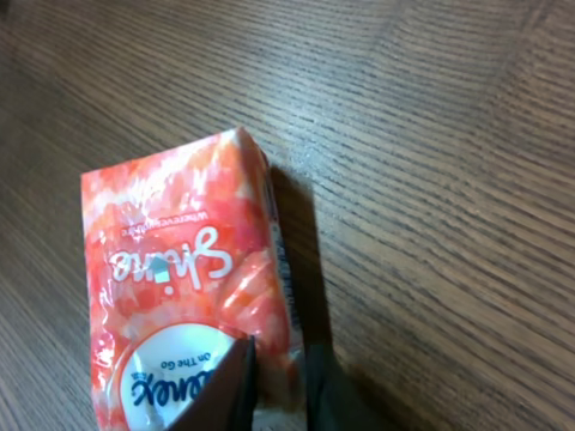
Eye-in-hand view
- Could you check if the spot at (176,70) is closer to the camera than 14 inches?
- Yes
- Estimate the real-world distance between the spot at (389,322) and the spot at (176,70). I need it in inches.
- 5.0 inches
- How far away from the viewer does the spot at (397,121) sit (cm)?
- 11.4 centimetres
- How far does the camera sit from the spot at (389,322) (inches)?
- 4.0 inches
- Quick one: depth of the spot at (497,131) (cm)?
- 10.1 centimetres
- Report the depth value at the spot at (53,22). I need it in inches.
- 8.3 inches
